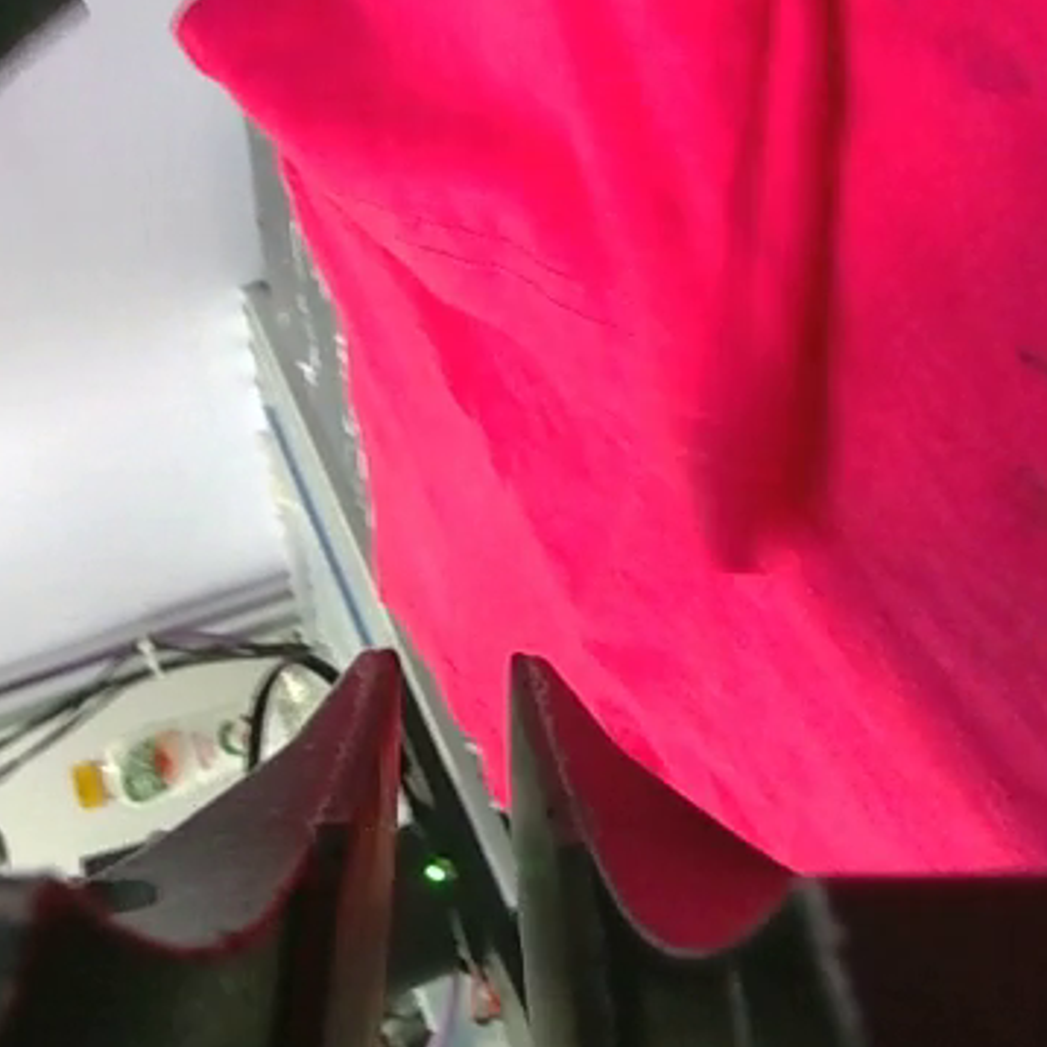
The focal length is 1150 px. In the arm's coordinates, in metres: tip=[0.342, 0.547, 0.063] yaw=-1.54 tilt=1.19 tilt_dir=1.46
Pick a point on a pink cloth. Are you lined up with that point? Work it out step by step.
Pink cloth: at (846, 223)
Where the gripper would land if lowered straight down: (744, 572)
Gap right in the image ~ 0.006 m
Gap up in the image ~ 0.057 m
Image right, in the arm's axes = (cos(yaw), sin(yaw)) = (cos(-1.54), sin(-1.54)) = (0.031, -1.000)
Image up, in the arm's axes = (-sin(yaw), cos(yaw)) = (1.000, 0.031)
Move = gap right * image right + gap up * image up = 0.006 * (0.031, -1.000) + 0.057 * (1.000, 0.031) = (0.057, -0.004) m
Target = tip + move = (0.342, 0.547) + (0.057, -0.004) = (0.399, 0.543) m
Length of the move = sqrt(0.057**2 + (-0.004)**2) = 0.057 m
Lined up (within 0.02 m)? 0.057 >= 0.02, so no
